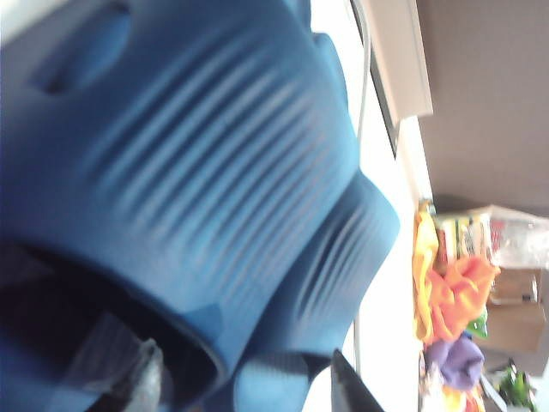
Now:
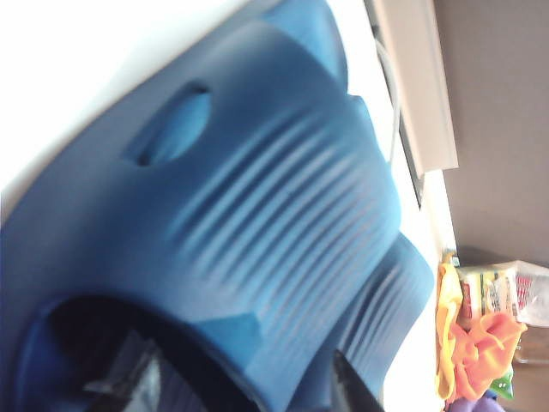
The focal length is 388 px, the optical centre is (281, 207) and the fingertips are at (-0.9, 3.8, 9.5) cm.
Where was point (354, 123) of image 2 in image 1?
[299, 46]
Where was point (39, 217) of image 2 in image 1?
out of view
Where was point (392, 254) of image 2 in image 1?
[354, 194]
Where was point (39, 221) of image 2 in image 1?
out of view
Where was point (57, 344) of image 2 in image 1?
out of view
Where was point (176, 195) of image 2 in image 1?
[91, 125]
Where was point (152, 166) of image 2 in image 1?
[63, 94]
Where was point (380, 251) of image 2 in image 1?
[337, 189]
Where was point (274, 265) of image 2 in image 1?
[212, 206]
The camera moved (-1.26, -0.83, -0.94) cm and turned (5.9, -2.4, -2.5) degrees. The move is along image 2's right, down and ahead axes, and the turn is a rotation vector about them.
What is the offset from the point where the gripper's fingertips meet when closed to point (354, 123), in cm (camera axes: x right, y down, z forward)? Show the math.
Same point in image 1: (299, 46)
Lens distortion: small
Corrected for the turn = (299, 46) rotated by (-5.9, 2.4, 2.5) degrees = (320, 92)
Disparity in x = 320 − 354 = -34 px
Pixels from centre = 320 − 281 = 39 px
Depth = (focal length × move right − pixels from centre × move ahead) / disparity = (388 × (-1.26) − 39 × (-0.94)) / (-34) = (-488.88 − (-36.66)) / (-34) = -452.22 / (-34) = 13.3 cm
Right of the camera = (x − centre x) × depth / focal length = (354 − 281) × 13.3 / 388 = 2.5 cm
Down from the camera = (y − centre y) × depth / focal length = (123 − 207) × 13.3 / 388 = -2.9 cm
From the fingertips = (right, down, depth) − fingertips = (2.5, -2.9, 13.3) − (-0.9, 3.8, 9.5) = (3.4, -6.7, 3.8) cm
Between the fingers? no
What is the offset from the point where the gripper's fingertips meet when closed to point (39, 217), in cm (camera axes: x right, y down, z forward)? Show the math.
Same point in image 1: out of view, so can't triangulate
Estimated depth ≈ 10.4 cm
Right of the camera = (x − centre x) × depth / focal length = (39 − 281) × 10.4 / 388 = -6.5 cm
Down from the camera = (y − centre y) × depth / focal length = (217 − 207) × 10.4 / 388 = 0.3 cm
From the fingertips = (right, down, depth) − fingertips = (-6.5, 0.3, 10.4) − (-0.9, 3.8, 9.5) = (-5.6, -3.5, 0.9) cm
Between the fingers? no
